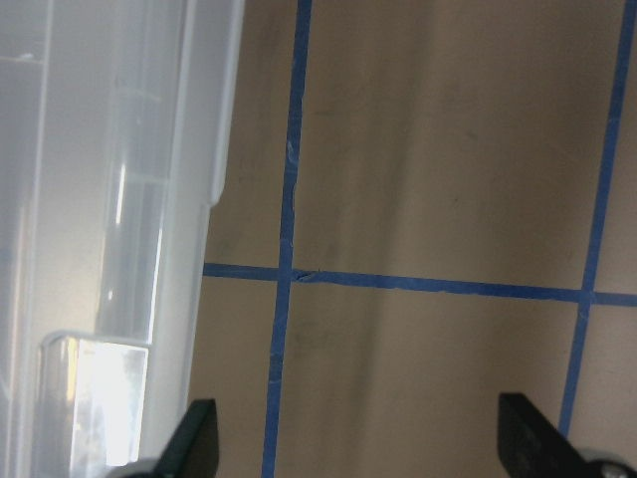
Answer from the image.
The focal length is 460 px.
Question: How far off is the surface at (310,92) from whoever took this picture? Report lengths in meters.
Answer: about 0.331 m

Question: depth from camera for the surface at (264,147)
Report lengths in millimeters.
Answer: about 334 mm

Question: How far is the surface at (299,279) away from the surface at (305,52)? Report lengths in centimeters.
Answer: about 16.4 cm

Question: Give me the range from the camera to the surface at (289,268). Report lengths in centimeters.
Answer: about 34.7 cm

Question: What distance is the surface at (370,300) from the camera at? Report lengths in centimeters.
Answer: about 35.4 cm

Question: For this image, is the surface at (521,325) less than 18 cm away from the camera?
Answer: no

